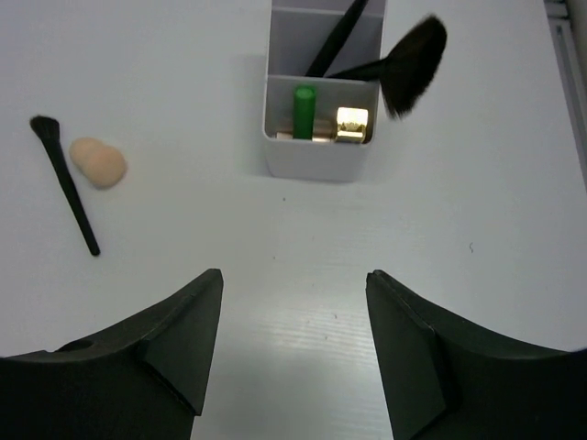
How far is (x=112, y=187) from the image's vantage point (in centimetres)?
35.9

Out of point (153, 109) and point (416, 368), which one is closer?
point (416, 368)

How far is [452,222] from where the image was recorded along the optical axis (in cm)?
35.3

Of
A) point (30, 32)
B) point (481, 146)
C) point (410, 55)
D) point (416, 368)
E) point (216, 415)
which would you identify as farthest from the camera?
point (30, 32)

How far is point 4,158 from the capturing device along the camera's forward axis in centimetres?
36.8

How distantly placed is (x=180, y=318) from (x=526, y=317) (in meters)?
0.334

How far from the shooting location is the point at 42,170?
1.192 ft

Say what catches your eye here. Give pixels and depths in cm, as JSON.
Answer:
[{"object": "peach sponge", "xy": [97, 161], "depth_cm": 34.0}, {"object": "white box", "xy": [316, 158], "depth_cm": 32.2}]

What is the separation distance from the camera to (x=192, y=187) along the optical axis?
0.361 m

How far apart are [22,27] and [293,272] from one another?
1.442ft

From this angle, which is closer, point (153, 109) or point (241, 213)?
point (241, 213)

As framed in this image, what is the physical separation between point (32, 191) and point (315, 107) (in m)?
0.292

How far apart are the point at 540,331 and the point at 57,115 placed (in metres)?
0.528

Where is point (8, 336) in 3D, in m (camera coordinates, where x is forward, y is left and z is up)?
(0.309, 0.252, -0.097)

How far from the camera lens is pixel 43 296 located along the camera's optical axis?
0.321 meters

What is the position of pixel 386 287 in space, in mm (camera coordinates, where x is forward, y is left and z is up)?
(119, -29, -21)

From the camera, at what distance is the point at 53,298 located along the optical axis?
0.321 m

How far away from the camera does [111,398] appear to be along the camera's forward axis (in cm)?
6.0
